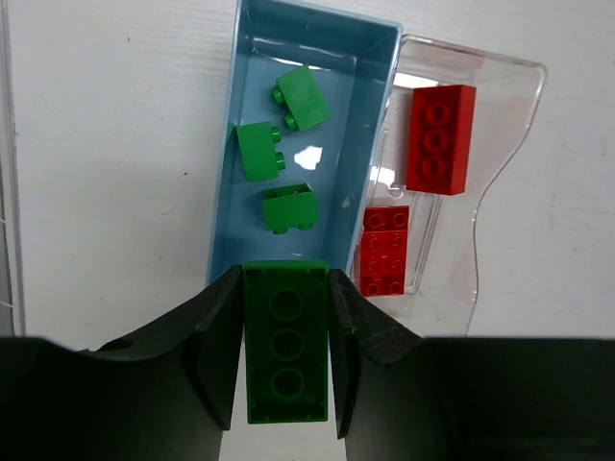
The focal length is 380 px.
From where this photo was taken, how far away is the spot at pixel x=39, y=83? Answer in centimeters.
22.6 centimeters.
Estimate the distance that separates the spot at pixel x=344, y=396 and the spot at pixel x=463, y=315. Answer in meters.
0.240 meters.
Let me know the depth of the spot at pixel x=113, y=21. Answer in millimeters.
220 millimeters.
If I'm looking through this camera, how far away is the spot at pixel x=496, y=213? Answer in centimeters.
27.5 centimeters.
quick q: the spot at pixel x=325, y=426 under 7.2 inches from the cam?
No.
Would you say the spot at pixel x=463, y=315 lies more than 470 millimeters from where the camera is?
No.
